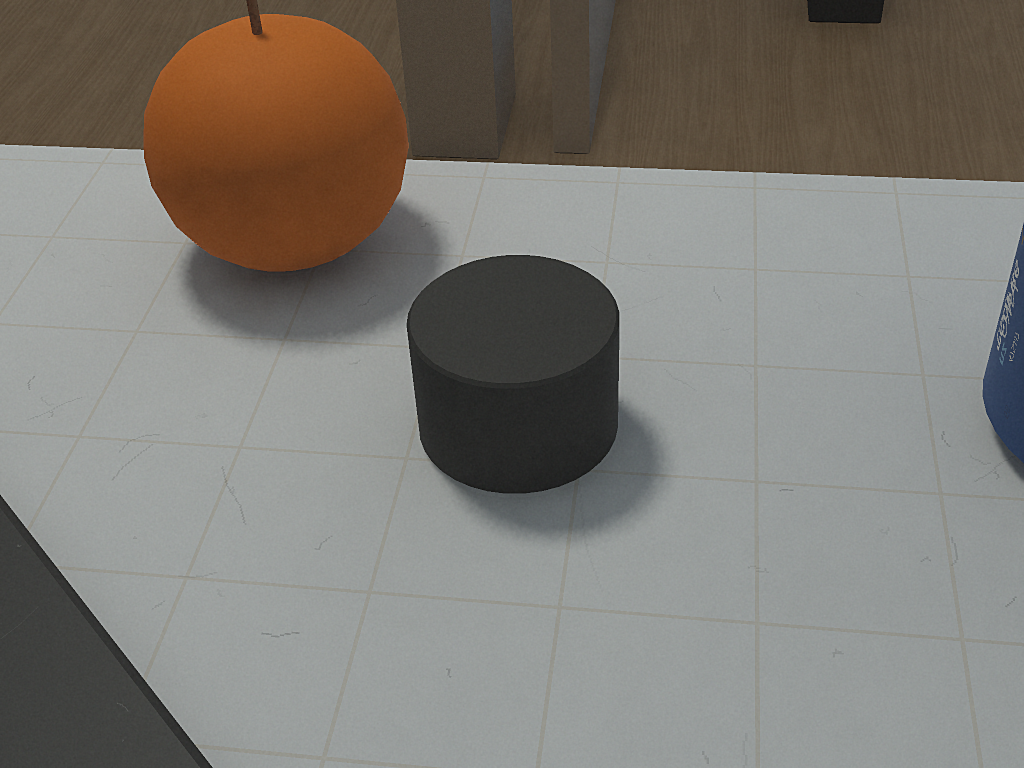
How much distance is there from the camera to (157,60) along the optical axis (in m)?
2.119

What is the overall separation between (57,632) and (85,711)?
0.020 m

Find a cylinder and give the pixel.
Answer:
(515, 372)

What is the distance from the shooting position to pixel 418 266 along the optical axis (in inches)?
13.71

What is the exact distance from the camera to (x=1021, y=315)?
0.266 m

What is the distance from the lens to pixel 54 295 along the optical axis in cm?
34.5

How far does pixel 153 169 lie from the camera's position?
32.2cm

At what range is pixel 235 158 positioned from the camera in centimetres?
30.7

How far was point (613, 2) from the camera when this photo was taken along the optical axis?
7.068 feet

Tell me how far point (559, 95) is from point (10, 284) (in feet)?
4.928

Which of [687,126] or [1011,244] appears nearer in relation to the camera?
[1011,244]

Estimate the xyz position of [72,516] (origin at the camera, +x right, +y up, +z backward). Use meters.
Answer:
(-0.095, -0.029, -0.285)

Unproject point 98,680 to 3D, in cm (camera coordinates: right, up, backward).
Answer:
(-7.4, -5.3, -23.7)

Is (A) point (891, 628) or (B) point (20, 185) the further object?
(B) point (20, 185)

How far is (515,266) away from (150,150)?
0.323ft

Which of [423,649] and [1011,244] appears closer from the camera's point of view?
[423,649]

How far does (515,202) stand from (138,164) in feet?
0.379

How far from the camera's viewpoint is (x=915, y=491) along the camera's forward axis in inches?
11.02
